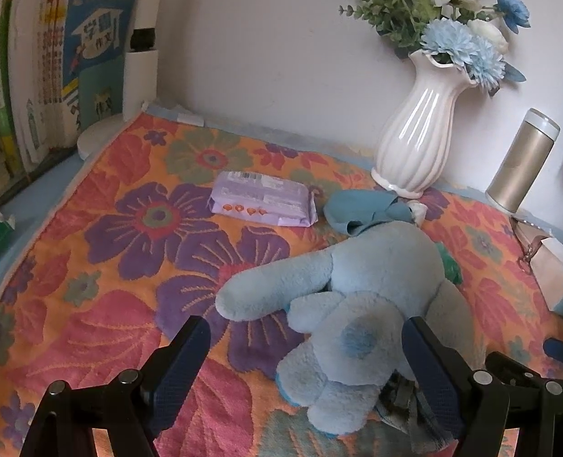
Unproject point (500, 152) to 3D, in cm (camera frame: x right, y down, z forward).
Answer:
(39.1, -14.5, 37.8)

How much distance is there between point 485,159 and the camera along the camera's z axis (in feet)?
1.29

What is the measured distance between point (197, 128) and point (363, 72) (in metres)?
0.24

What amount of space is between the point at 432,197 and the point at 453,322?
26.0 cm

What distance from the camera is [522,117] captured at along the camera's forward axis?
326 millimetres

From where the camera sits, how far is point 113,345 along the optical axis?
12.5 cm

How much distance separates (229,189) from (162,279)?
0.293ft

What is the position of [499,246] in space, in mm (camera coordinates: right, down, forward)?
(287, 20, 287)

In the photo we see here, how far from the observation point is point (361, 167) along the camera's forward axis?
1.141 feet

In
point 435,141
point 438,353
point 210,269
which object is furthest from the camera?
point 435,141

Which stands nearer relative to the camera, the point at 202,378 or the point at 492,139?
the point at 202,378

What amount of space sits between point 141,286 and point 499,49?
1.325 ft

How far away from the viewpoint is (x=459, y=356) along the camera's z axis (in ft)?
0.24

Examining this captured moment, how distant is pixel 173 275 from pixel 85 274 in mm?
65

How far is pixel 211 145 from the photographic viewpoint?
0.31m

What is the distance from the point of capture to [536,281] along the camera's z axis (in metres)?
0.25

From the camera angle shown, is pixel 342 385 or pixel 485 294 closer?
pixel 342 385

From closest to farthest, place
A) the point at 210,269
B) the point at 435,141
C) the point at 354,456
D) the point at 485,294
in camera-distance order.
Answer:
the point at 354,456, the point at 210,269, the point at 485,294, the point at 435,141

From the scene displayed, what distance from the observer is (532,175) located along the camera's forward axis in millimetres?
336

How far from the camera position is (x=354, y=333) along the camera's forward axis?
0.11 metres

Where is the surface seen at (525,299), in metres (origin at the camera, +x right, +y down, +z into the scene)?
(0.273, 0.077, 0.217)

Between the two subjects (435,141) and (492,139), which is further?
(492,139)

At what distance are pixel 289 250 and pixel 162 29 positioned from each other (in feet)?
1.23
